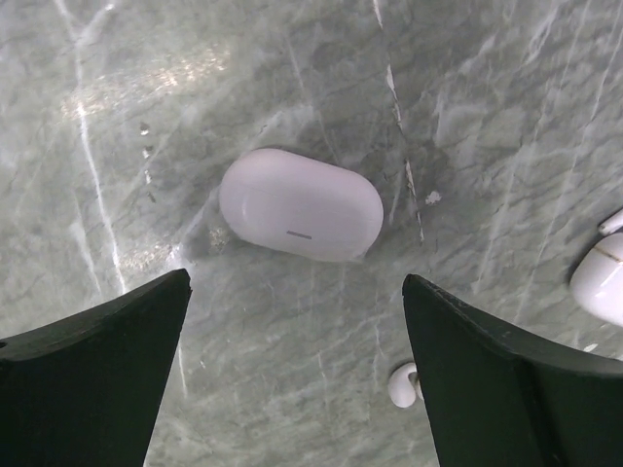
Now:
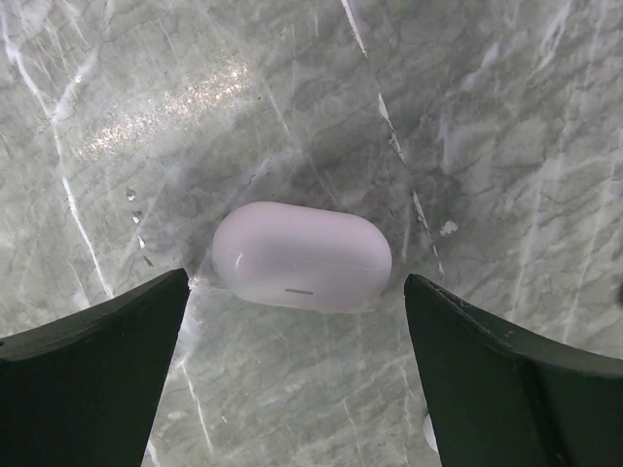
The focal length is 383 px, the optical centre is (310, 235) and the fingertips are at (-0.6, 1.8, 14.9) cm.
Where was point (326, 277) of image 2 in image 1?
[325, 224]
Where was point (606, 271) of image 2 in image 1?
[559, 253]
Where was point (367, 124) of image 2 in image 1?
[374, 91]
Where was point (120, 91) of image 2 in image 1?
[149, 26]
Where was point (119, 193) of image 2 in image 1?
[133, 125]
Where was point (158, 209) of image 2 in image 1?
[169, 147]
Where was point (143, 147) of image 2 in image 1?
[164, 83]
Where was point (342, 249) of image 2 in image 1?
[342, 200]
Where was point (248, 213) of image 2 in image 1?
[260, 156]
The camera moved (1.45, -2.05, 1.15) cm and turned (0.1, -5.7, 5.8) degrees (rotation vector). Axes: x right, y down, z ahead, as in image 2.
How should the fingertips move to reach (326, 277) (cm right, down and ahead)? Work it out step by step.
Same point in image 1: (325, 224)
Lens distortion: small
With the camera's turn undone = (325, 224) rotated by (-0.1, 5.7, -5.8) degrees = (362, 221)
Shift in y = 221 - 277 = -56 px
Pixels from centre = 221 - 235 = -14 px
Depth = (focal length * move down - pixels from centre * move ahead) / shift = (383 * (-2.05) - (-14) * 1.15) / (-56) = (-785.15 - (-16.1)) / (-56) = -769.05 / (-56) = 13.7 cm
Right of the camera = (x - centre x) * depth / focal length = (326 - 310) * 13.7 / 383 = 0.6 cm
Down from the camera = (y - centre y) * depth / focal length = (277 - 235) * 13.7 / 383 = 1.5 cm
Offset = (right, down, depth) - fingertips = (0.6, 1.5, 13.7) - (-0.6, 1.8, 14.9) = (1.2, -0.3, -1.2) cm
If I closed now, would that point be between the fingertips? maybe
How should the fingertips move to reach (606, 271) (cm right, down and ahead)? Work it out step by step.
Same point in image 1: (559, 253)
Lens distortion: small
With the camera's turn undone = (559, 253) rotated by (-0.1, 5.7, -5.8) degrees = (618, 226)
Shift in y = 226 - 271 = -45 px
Pixels from centre = 226 - 235 = -9 px
Depth = (focal length * move down - pixels from centre * move ahead) / shift = (383 * (-2.05) - (-9) * 1.15) / (-45) = (-785.15 - (-10.35)) / (-45) = -774.8 / (-45) = 17.2 cm
Right of the camera ~ 13.5 cm
Down from the camera ~ 1.6 cm
Offset = (right, down, depth) - fingertips = (13.5, 1.6, 17.2) - (-0.6, 1.8, 14.9) = (14.1, -0.2, 2.3) cm
If I closed now, would that point be between the fingertips? no
